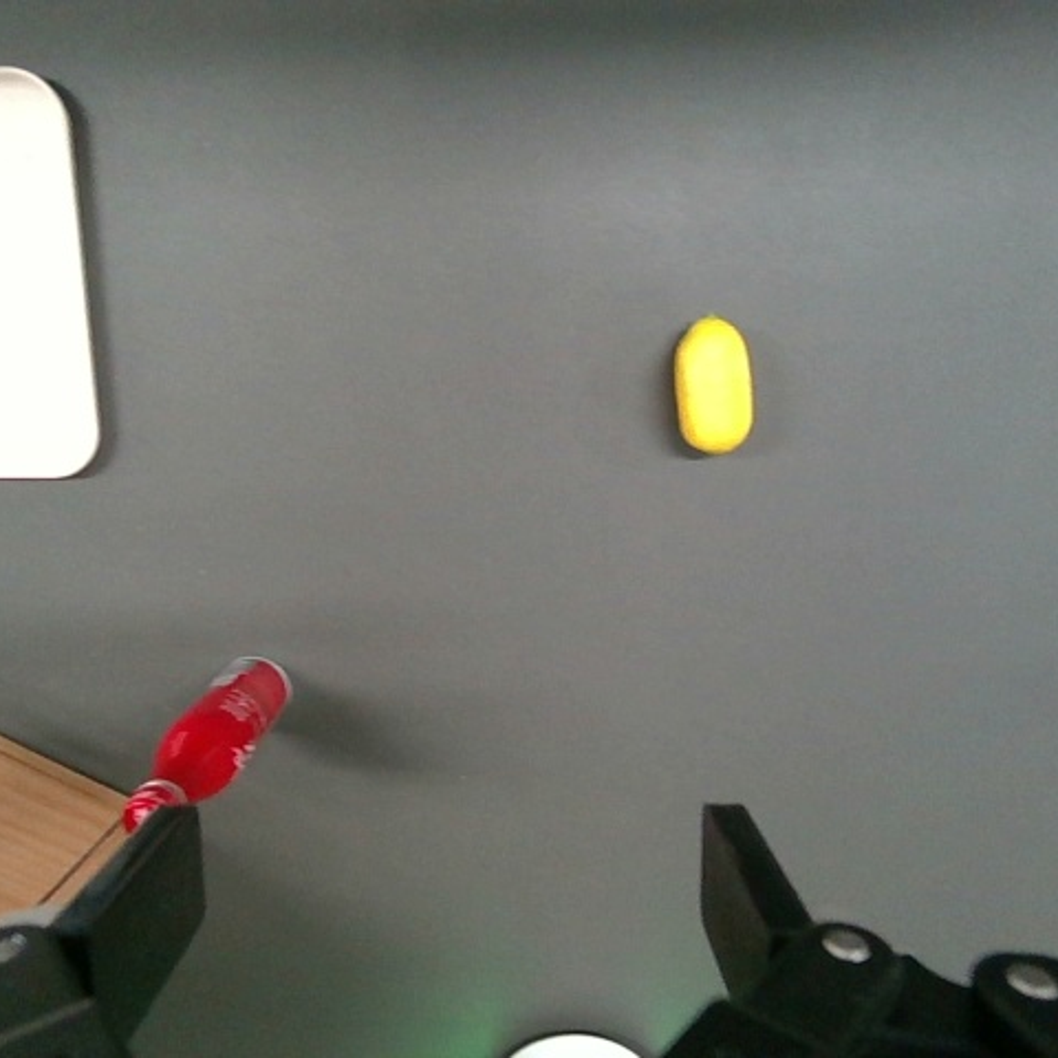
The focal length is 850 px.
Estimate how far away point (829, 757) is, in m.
0.646
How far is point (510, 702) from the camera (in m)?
0.637
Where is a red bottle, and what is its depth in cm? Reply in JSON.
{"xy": [208, 743], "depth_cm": 51.6}
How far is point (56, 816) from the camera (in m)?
0.609
